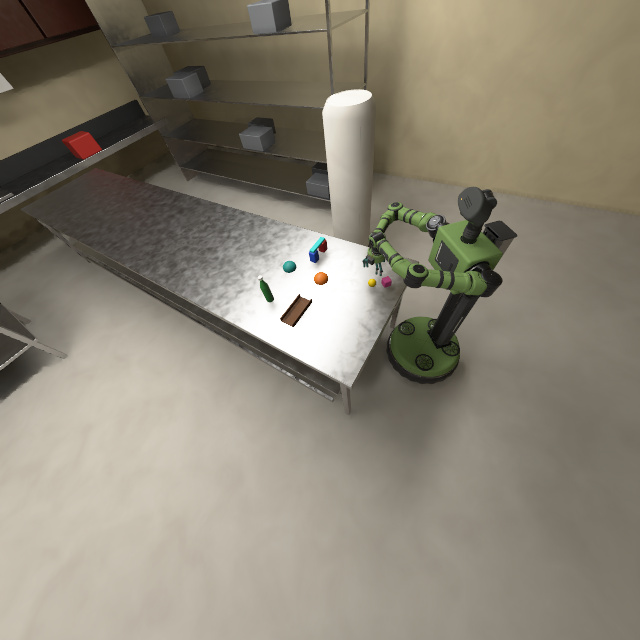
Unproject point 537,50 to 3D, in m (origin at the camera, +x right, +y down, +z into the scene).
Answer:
(2.037, -2.524, 2.281)

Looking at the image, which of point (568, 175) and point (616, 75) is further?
point (568, 175)

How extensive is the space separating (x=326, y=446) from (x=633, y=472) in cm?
199.9

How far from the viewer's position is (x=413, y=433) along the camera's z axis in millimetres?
1851

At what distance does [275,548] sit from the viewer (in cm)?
159.0

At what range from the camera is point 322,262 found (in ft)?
5.80

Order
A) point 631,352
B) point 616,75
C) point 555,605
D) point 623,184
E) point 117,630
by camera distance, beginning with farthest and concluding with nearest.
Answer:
point 623,184, point 616,75, point 631,352, point 117,630, point 555,605

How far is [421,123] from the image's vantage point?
3.15 meters

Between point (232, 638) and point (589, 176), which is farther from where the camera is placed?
point (589, 176)

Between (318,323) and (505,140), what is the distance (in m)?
3.35

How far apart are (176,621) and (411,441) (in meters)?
1.83

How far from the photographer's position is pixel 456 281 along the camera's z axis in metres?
1.04

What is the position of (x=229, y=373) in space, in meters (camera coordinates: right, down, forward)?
(-0.861, 0.509, 2.318)

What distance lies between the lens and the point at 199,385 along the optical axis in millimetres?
2289

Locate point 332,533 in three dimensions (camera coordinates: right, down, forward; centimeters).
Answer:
(8.2, 139.8, 159.5)

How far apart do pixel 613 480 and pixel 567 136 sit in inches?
127.38

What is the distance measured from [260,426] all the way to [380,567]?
1191mm

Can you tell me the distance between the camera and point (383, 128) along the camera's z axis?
3.42 m

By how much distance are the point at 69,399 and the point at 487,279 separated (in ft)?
11.67

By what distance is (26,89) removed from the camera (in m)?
3.68

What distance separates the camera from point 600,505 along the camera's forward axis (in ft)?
4.95

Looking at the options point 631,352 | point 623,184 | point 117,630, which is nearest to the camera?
point 117,630

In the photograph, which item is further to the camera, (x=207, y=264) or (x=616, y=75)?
(x=616, y=75)
